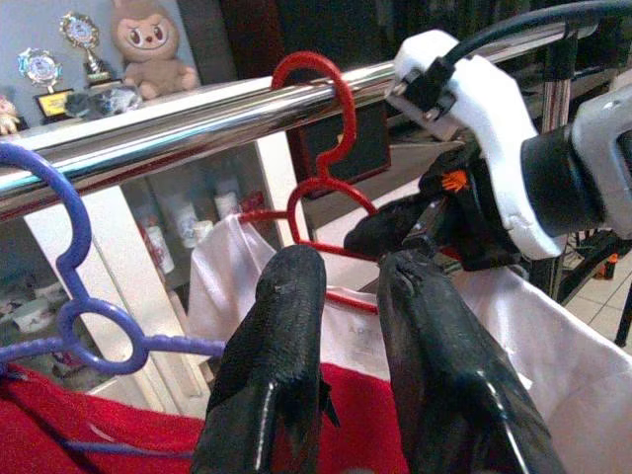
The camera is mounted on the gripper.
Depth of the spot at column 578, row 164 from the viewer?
~6.1 inches.
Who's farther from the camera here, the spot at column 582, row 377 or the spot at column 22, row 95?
The spot at column 22, row 95.
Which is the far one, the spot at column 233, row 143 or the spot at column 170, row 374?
The spot at column 170, row 374.
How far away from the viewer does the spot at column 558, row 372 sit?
~8.3 inches.
